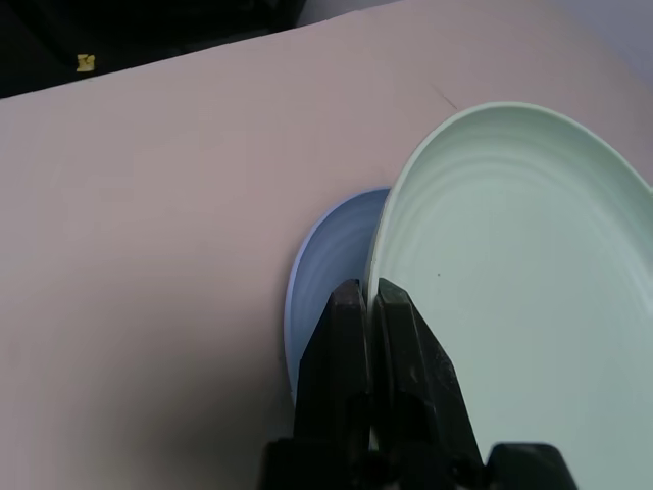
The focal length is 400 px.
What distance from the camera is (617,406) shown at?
0.163m

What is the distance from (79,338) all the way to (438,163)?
155 millimetres

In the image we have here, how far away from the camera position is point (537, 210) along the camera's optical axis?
0.580 ft

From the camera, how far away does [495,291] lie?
16.1 cm

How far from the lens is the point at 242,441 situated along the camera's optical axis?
161 millimetres

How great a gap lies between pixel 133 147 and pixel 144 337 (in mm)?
103

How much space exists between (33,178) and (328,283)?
0.477ft

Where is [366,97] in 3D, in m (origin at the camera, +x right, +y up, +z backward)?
(0.034, 0.123, -0.328)

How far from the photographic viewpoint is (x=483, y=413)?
0.146 metres

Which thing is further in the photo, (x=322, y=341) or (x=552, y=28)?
(x=552, y=28)

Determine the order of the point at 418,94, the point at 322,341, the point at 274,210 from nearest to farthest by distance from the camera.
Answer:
the point at 322,341, the point at 274,210, the point at 418,94

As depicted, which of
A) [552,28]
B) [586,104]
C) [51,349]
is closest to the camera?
[51,349]

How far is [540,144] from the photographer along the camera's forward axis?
17.4 cm

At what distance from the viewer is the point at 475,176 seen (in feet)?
0.539

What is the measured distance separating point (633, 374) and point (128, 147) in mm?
262

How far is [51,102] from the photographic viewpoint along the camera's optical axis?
0.201 metres

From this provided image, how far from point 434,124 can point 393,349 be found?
1.011 ft

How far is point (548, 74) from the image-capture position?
0.557 m

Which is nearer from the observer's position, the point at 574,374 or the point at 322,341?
the point at 322,341

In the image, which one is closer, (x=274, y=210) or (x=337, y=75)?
(x=274, y=210)

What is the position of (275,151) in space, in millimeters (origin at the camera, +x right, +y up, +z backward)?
(-32, 60, -251)

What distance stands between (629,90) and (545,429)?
0.795m

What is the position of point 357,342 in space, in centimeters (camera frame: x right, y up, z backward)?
(0.7, -2.1, -8.8)
